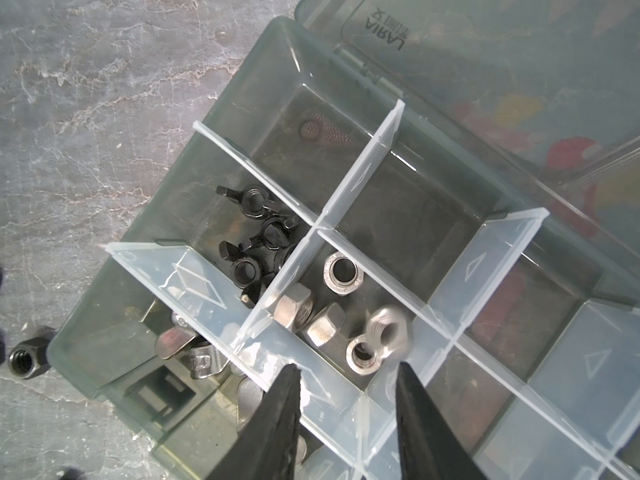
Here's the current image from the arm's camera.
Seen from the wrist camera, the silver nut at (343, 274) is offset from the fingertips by 0.005m to the left.
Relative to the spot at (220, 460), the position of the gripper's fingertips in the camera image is higher.
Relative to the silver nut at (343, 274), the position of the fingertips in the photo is lower.
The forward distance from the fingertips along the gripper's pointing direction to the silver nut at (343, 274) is 0.078m.
